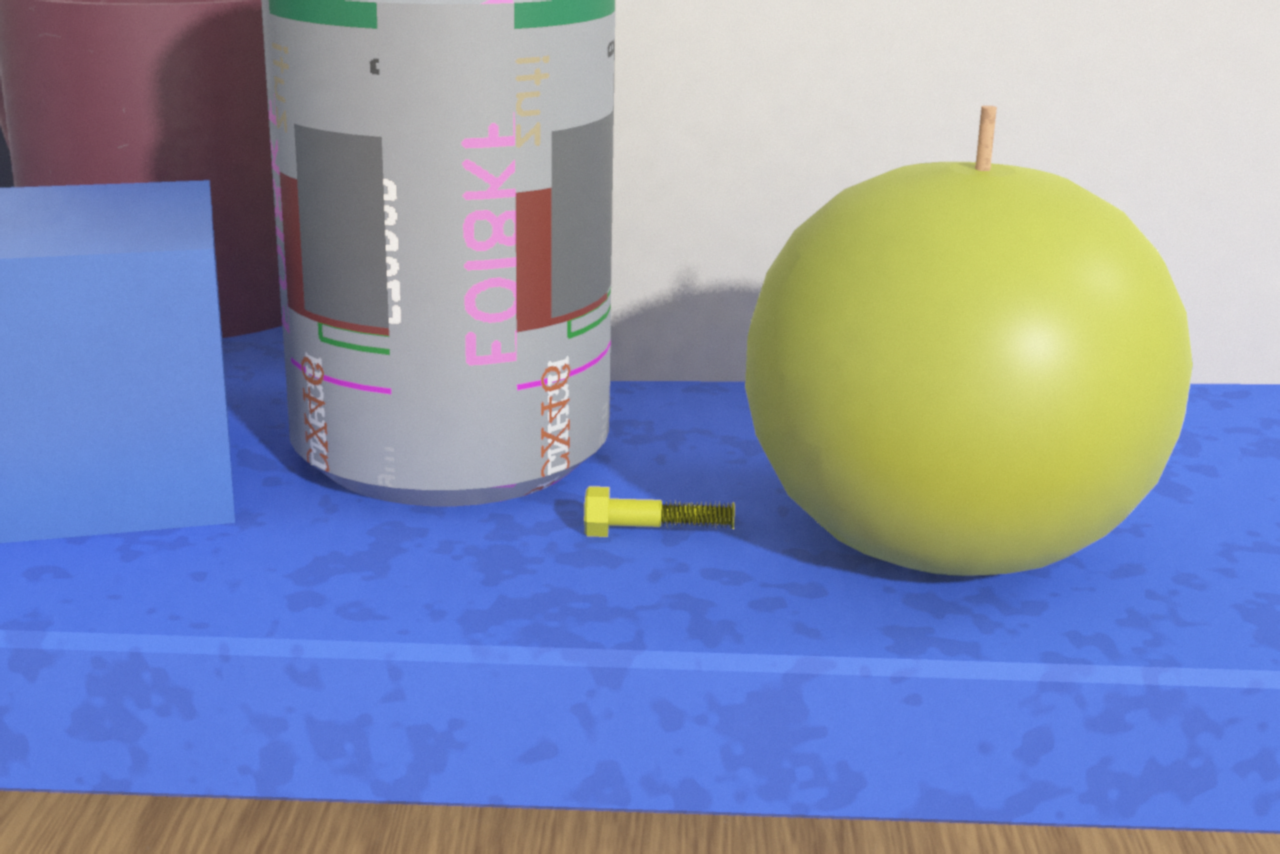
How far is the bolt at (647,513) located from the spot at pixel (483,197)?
around 0.063m

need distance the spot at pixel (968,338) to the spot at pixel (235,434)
around 0.160m

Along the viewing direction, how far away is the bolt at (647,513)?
around 0.286m

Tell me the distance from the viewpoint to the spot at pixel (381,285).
around 0.278m

